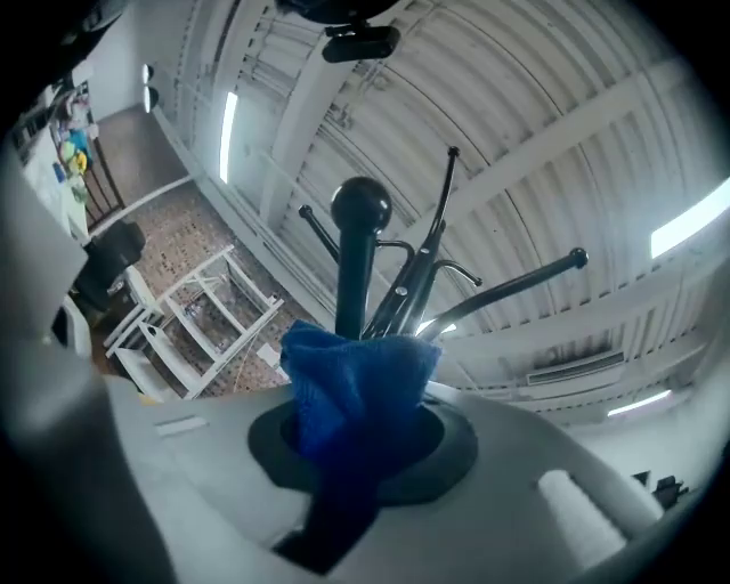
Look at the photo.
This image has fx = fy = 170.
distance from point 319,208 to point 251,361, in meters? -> 2.27
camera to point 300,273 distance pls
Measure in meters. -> 2.45
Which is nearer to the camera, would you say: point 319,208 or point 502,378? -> point 319,208
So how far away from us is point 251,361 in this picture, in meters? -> 2.02
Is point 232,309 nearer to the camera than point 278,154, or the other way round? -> point 278,154
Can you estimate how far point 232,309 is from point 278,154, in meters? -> 2.11
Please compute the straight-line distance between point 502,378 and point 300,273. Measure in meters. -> 3.78
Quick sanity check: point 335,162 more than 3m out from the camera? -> no
